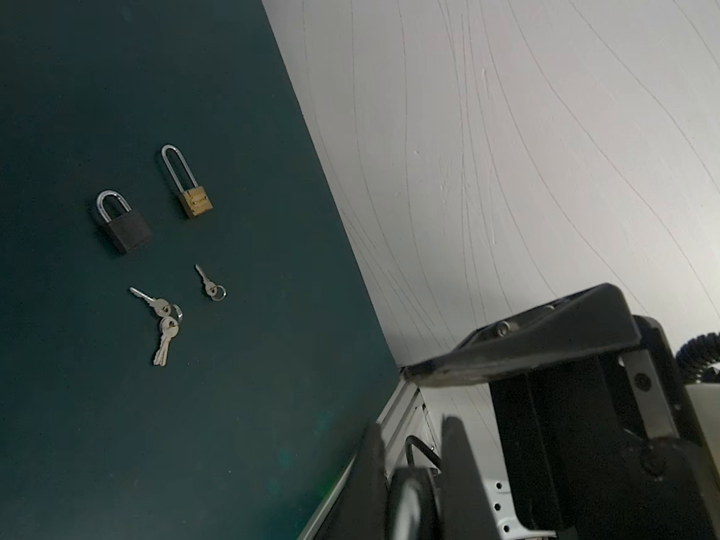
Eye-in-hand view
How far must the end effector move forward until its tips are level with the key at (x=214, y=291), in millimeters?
~289mm.
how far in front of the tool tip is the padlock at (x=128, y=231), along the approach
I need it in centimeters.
~25.1cm.
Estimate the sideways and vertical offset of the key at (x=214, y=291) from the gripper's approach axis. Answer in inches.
Left 7.4in; down 6.7in.
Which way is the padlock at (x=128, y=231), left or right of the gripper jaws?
Left.
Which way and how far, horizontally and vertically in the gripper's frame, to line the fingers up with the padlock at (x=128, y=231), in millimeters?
Left 229mm; down 85mm.
